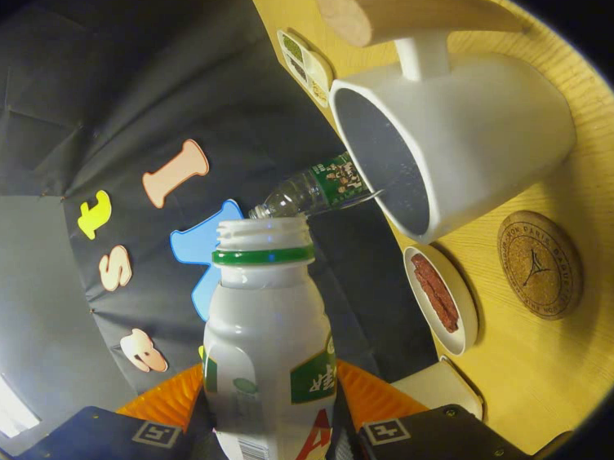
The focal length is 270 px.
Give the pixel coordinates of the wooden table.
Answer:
(562, 373)

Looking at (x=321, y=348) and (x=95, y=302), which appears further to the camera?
(x=95, y=302)

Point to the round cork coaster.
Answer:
(540, 265)

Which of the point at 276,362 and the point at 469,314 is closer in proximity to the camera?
the point at 276,362

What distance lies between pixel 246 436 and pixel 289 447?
0.020 m

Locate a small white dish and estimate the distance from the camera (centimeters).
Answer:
(464, 307), 22.6 centimeters

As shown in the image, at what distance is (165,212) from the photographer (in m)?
0.827

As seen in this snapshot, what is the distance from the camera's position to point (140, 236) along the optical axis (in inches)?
33.12

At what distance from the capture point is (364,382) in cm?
10.0

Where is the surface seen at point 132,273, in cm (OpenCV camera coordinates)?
(-65.7, 17.9, 84.9)

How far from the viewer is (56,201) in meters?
0.890

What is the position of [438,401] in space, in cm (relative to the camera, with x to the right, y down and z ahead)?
(22.6, 30.4, 30.4)

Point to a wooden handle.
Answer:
(399, 10)

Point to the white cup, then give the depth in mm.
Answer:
(464,144), 56 mm

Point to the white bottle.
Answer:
(269, 356)

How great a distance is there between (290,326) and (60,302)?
1538mm

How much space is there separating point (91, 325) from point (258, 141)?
46.87 inches

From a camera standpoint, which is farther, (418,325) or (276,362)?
(418,325)

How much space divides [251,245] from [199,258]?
0.800 m

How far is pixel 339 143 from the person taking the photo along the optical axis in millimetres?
761

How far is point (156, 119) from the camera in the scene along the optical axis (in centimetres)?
76.5

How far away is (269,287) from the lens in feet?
0.290

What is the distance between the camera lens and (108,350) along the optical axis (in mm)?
864
